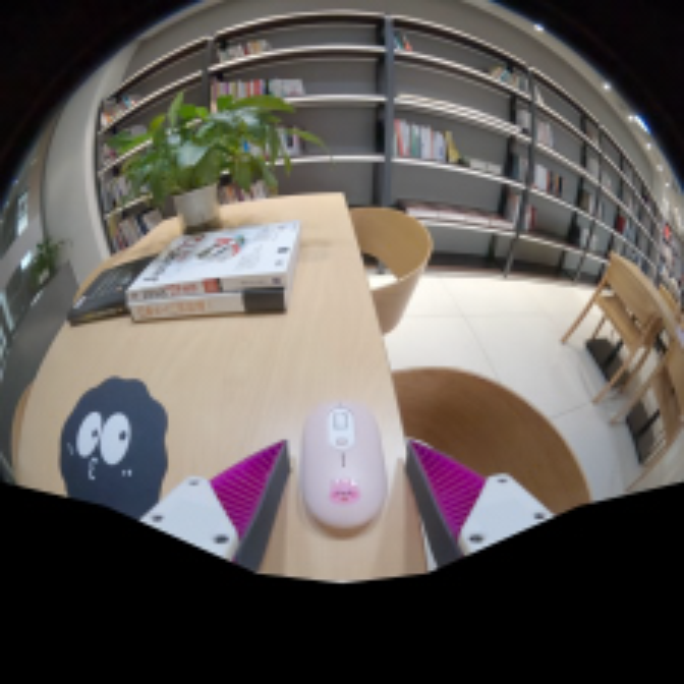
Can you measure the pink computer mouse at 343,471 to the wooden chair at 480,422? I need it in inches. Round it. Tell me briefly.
approx 9 inches
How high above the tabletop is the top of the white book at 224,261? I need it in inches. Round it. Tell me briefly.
It reaches 2 inches.
